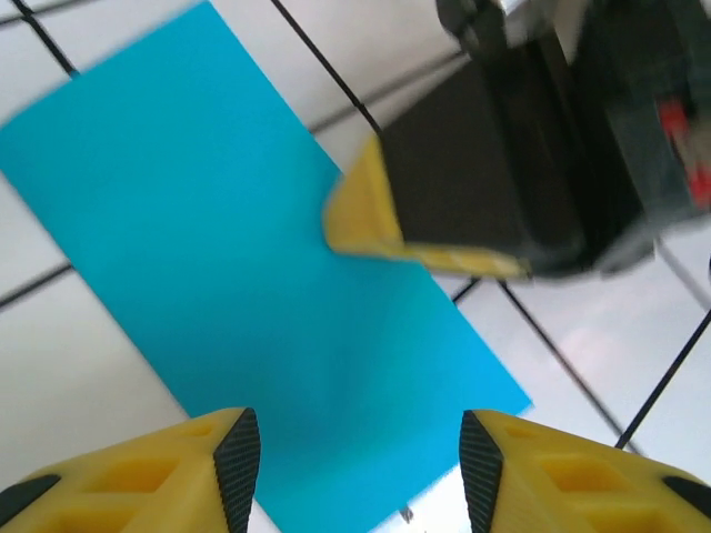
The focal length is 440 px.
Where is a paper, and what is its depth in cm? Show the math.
Position in the image: (257, 279)
Opposite edges: (92, 68), (425, 489)
Span in the image = √((425 − 92)² + (489 − 68)²) = 537 px
True span ≈ 19.8 cm
Depth = focal length × true span / span in the image = 440 × 19.8 / 537 = 16.2 cm
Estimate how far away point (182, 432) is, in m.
0.079
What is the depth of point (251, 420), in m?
0.089
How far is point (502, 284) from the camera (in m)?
0.207
